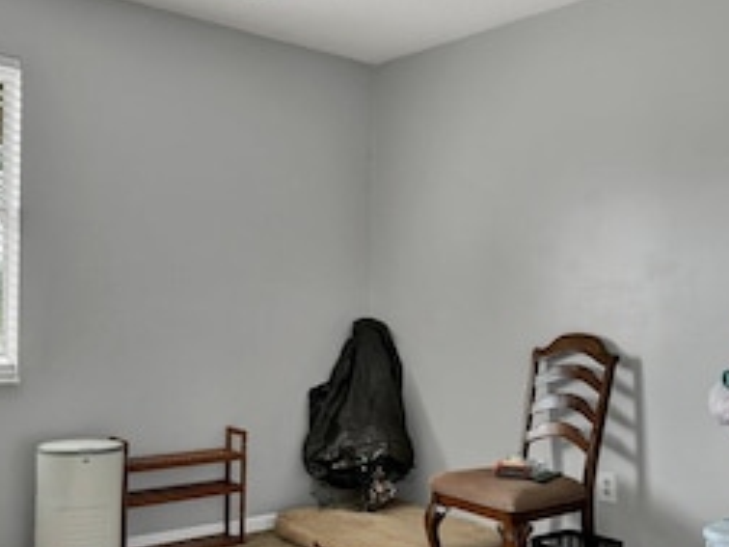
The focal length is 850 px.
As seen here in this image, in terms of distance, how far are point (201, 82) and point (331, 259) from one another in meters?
1.17

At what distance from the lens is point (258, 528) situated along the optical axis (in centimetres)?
434

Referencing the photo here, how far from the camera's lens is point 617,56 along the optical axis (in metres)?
3.80

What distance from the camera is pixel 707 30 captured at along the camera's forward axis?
349cm

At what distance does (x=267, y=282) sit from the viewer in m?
4.51

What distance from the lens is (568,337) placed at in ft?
12.5

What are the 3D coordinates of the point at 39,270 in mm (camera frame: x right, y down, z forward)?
(-1431, -6, 3735)

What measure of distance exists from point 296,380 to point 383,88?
5.72ft

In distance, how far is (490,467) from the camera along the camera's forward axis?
153 inches

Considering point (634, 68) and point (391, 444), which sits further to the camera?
point (391, 444)

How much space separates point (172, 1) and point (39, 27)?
0.62 metres

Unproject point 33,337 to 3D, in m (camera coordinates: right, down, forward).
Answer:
(-1.45, 0.29, 3.71)

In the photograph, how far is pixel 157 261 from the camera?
13.5 ft

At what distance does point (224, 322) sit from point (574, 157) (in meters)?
1.88

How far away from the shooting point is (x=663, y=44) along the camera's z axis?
11.9ft

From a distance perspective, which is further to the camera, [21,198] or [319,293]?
[319,293]

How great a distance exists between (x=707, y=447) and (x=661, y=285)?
2.25 feet

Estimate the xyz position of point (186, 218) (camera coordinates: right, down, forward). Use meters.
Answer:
(-0.88, -0.26, 4.21)

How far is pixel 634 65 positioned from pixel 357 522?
96.5 inches

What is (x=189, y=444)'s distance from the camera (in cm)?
416
